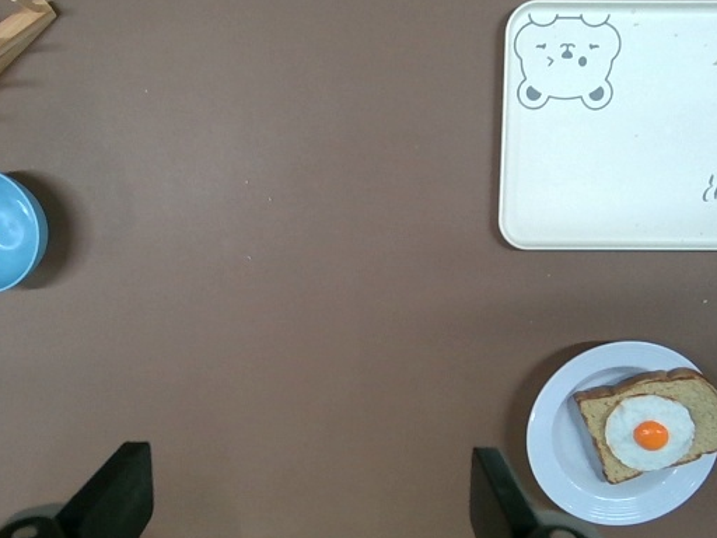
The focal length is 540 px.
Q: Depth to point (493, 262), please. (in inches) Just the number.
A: 24.6
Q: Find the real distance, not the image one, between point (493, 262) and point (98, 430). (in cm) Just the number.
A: 51.1
